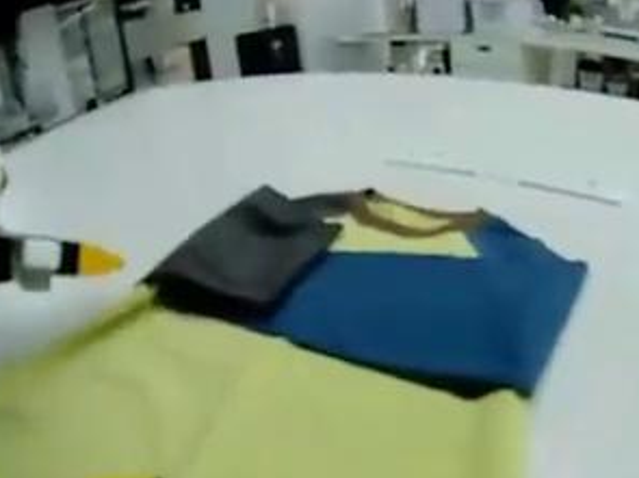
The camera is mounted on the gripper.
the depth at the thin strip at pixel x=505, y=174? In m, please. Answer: About 0.497m
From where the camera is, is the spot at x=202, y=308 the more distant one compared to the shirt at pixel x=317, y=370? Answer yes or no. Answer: Yes
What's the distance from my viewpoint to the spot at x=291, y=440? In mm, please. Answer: About 224mm
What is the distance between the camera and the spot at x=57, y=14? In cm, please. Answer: About 477.0cm
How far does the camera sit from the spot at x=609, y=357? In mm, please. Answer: About 234mm
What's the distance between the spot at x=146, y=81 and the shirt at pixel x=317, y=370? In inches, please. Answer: About 242.8in
